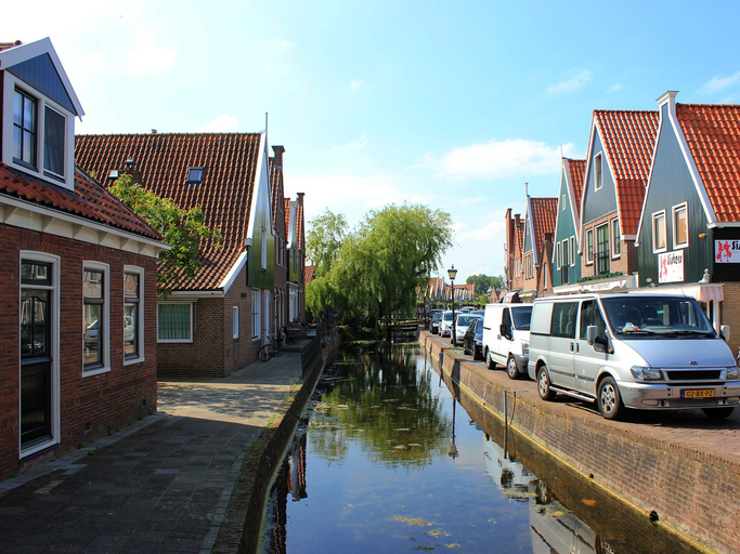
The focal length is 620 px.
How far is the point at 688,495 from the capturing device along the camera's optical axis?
6.39 m

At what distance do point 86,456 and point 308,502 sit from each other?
3.01m

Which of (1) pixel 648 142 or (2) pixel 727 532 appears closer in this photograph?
(2) pixel 727 532

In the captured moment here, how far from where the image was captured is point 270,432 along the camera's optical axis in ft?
32.4

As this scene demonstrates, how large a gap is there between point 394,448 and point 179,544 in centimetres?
683

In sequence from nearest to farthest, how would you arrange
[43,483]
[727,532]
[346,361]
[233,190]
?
1. [727,532]
2. [43,483]
3. [233,190]
4. [346,361]

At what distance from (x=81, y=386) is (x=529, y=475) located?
22.4ft

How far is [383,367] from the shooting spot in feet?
84.8

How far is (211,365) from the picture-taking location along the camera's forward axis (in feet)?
56.7

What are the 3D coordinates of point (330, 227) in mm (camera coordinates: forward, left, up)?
(47224, 2971, 3765)

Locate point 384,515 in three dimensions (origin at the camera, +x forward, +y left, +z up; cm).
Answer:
(799, -18, -310)

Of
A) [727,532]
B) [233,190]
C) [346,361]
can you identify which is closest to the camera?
[727,532]

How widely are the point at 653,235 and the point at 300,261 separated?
26.6m

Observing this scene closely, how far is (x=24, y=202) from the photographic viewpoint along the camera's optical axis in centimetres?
707

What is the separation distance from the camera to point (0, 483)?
22.5ft

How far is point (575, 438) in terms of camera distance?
30.4 ft

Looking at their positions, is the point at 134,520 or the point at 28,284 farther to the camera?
the point at 28,284

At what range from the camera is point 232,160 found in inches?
887

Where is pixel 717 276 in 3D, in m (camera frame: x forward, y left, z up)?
(15.59, -8.93, 0.01)

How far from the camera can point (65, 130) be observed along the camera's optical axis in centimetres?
942

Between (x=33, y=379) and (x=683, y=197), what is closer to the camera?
(x=33, y=379)

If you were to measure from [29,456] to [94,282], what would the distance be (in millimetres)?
2840

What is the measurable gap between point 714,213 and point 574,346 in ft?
26.1
